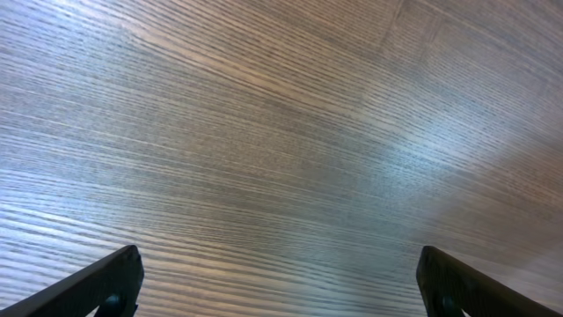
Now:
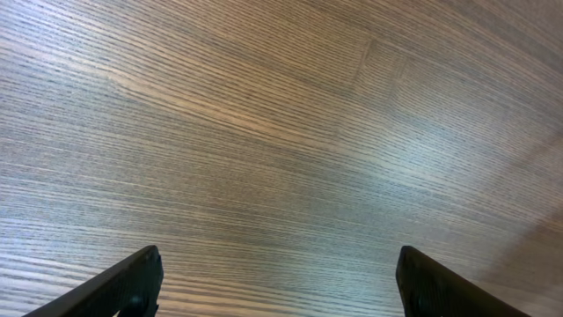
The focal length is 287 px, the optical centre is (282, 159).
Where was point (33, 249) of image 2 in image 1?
[47, 205]
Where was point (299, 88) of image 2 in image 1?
[324, 48]
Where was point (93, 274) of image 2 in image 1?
[106, 233]
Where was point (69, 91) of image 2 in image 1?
[81, 39]
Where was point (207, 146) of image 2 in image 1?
[224, 106]
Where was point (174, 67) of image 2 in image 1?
[192, 18]
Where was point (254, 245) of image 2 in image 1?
[269, 212]
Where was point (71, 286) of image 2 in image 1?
[85, 244]
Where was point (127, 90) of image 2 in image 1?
[142, 41]
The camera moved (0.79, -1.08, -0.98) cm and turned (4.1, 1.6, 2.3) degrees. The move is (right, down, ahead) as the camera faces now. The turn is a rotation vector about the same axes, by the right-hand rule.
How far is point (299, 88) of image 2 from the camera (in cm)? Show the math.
In image 1: (324, 48)
Lens distortion: small
Without the rotation = (324, 48) rotated by (-4.1, -1.6, -2.3) degrees = (311, 70)
Parallax in y = 70 - 88 = -18 px
Pixels from centre = 70 - 159 = -89 px
Depth = (focal length * move down - pixels from centre * move ahead) / parallax = (287 * (-1.08) - (-89) * (-0.98)) / (-18) = (-309.96 - 87.22) / (-18) = -397.18 / (-18) = 22.1 cm
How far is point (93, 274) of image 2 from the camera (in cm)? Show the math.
In image 1: (106, 233)
Lens distortion: small
Without the rotation = (106, 233) rotated by (-4.1, -1.6, -2.3) degrees = (94, 264)
Parallax in y = 264 - 274 = -10 px
Pixels from centre = 264 - 159 = 105 px
Depth = (focal length * move down - pixels from centre * move ahead) / parallax = (287 * (-1.08) - 105 * (-0.98)) / (-10) = (-309.96 - (-102.9)) / (-10) = -207.06 / (-10) = 20.7 cm
